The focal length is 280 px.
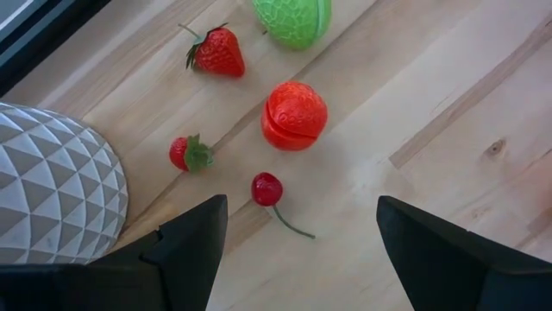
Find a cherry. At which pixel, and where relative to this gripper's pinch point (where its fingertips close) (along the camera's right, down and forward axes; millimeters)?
[266, 188], offset (-18, 2, 84)

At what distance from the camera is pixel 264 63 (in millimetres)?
210

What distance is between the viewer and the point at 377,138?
0.211 metres

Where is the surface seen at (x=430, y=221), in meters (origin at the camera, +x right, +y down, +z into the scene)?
(0.044, 0.018, 0.081)

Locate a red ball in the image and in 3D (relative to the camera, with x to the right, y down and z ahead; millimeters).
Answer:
[294, 115], at (10, -26, 172)

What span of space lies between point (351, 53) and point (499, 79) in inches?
4.50

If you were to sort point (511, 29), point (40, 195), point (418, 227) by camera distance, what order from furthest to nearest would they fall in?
1. point (511, 29)
2. point (40, 195)
3. point (418, 227)

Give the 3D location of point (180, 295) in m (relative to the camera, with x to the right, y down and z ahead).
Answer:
(-0.024, 0.033, 0.067)

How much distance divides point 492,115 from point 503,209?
7.2cm

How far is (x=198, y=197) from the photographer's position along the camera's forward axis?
213 mm

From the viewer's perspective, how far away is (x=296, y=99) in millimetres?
173

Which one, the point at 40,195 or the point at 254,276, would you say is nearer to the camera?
the point at 40,195

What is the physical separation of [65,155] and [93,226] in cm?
4.5

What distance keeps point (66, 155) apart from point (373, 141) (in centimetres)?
20.0

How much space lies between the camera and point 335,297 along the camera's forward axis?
0.214m

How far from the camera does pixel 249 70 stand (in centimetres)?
21.1

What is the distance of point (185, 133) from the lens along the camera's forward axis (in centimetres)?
21.2

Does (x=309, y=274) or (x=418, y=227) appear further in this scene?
(x=309, y=274)

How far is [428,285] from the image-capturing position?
0.076m
